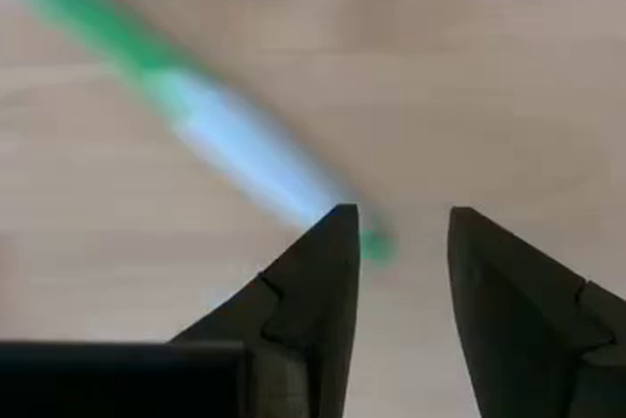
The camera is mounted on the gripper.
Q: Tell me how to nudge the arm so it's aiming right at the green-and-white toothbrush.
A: left by 1.5 inches / up by 0.3 inches
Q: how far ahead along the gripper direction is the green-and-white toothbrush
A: roughly 1.3 inches
